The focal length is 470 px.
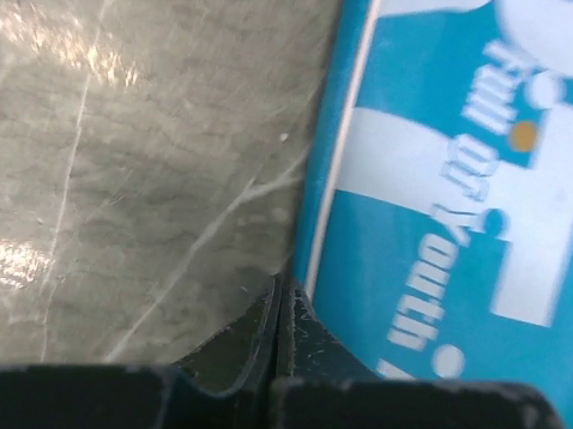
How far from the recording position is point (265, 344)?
0.091 metres

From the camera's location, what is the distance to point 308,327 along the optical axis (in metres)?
0.100

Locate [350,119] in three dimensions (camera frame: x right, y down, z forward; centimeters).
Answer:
(2.1, -3.1, 15.6)

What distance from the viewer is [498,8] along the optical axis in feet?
0.534

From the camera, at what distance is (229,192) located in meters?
0.168

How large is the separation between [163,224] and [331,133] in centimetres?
6.5

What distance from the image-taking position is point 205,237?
0.168 meters

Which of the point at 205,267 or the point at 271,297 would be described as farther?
the point at 205,267

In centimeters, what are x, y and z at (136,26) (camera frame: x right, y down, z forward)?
(-4.7, -5.9, 15.0)

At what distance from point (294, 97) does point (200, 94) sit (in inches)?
1.33

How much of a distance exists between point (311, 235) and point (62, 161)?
82mm

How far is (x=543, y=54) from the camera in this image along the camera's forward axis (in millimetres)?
167

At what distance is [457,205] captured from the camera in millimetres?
162

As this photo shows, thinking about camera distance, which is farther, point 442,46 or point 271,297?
point 442,46

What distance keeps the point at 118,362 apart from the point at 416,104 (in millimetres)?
136

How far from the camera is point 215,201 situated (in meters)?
0.167

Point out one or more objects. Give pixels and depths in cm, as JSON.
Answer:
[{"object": "bag", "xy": [498, 157], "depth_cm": 16.5}]

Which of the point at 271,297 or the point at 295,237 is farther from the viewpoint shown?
the point at 295,237
